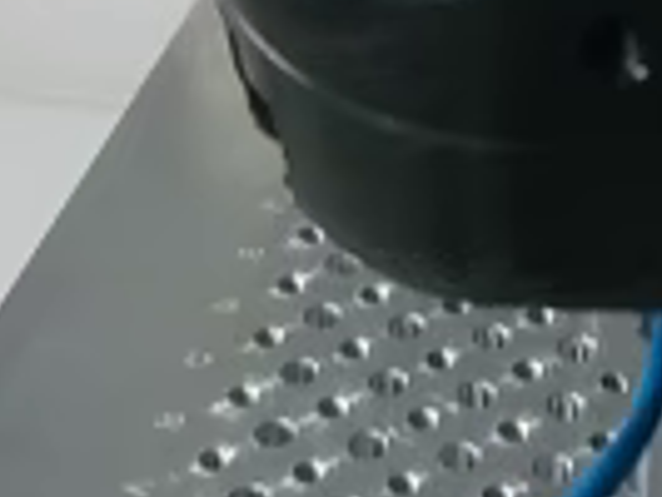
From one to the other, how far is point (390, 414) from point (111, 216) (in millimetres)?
100

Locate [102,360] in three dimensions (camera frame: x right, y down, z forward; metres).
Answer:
(-0.051, 0.026, 0.354)

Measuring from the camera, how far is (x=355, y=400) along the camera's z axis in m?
0.341

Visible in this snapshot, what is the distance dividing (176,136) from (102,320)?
0.247 ft

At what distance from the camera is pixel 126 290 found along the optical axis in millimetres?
372

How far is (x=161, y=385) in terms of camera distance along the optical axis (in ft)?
1.134

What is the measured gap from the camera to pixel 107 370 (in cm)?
35.0

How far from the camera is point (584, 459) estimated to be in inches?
12.79

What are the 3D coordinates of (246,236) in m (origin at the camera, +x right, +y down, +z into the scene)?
(-0.021, -0.003, 0.387)

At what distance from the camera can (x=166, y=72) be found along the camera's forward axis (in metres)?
0.448

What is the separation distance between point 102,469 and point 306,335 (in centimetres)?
5.8

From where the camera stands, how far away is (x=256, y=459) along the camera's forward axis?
0.327 metres

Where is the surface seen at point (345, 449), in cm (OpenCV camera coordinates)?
(0.3, 4.3, 32.8)

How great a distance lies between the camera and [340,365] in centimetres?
34.9

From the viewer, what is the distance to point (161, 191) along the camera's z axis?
403 millimetres
